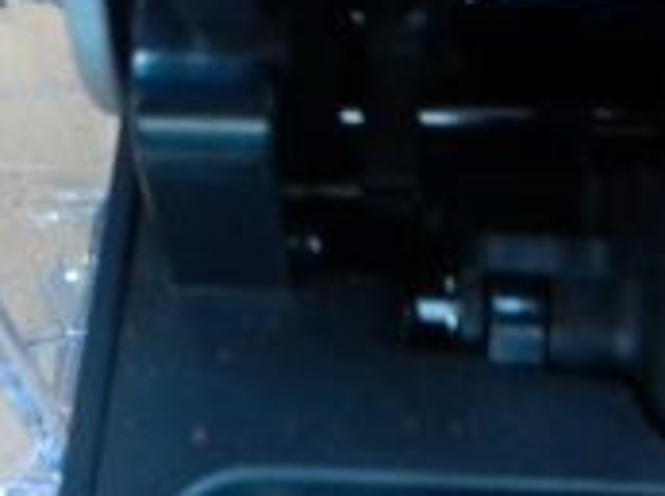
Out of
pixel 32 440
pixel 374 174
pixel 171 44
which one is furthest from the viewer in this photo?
pixel 32 440

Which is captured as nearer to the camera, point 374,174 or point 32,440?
point 374,174

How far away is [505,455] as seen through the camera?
9.7 cm

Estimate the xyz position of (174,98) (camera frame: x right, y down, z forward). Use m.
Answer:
(-0.012, -0.011, 0.088)

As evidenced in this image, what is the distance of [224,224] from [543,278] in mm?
28

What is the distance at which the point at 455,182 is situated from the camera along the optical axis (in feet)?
0.36

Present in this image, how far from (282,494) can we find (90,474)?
16 millimetres

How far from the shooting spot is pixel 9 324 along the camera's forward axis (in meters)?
0.17

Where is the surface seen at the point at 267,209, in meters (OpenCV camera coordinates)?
(-0.005, -0.003, 0.095)

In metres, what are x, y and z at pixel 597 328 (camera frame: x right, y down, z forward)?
(0.022, 0.007, 0.100)

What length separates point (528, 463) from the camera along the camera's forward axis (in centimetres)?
9.7

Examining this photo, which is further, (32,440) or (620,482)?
(32,440)

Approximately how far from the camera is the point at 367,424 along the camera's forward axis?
99 mm

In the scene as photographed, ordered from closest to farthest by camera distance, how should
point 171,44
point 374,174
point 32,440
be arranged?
point 171,44
point 374,174
point 32,440

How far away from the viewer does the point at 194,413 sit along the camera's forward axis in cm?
9.9

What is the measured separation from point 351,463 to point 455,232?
0.079 ft

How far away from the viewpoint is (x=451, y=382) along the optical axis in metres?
0.10

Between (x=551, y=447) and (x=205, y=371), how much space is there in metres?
0.03

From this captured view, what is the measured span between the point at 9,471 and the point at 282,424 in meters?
0.13

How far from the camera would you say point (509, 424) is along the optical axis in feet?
0.32

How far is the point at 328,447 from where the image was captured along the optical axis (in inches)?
3.84

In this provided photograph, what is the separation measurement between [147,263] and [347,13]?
0.095ft
